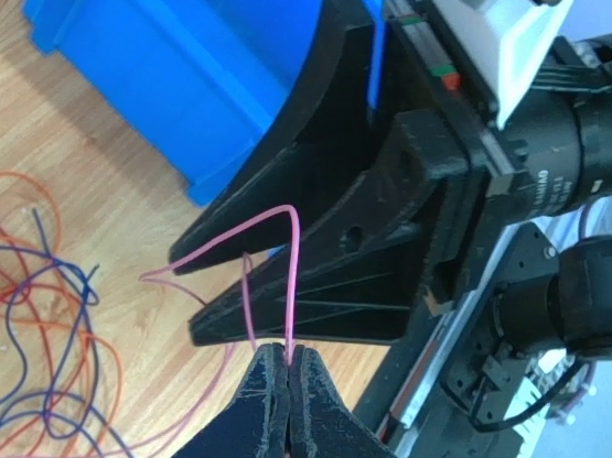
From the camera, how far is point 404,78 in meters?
0.219

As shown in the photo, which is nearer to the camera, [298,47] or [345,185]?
[345,185]

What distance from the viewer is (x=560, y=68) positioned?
0.239 m

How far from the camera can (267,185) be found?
10.21 inches

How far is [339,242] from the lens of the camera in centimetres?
22.2

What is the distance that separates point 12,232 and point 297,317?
0.235 m

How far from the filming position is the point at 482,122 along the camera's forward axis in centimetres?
20.1

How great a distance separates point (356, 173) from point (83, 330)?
231 mm

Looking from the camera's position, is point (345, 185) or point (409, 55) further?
point (345, 185)

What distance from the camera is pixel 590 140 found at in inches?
9.13

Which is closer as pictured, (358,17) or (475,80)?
(475,80)

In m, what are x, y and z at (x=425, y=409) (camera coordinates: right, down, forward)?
(0.093, 0.141, 0.553)

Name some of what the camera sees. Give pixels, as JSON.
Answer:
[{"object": "pink cable", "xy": [247, 229]}]

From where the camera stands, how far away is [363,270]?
0.784ft

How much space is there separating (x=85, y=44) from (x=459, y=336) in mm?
358

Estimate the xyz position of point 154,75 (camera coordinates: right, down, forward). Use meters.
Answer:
(-0.089, -0.089, 0.423)

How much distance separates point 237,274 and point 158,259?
0.058 m

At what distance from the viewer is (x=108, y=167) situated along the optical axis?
0.460m
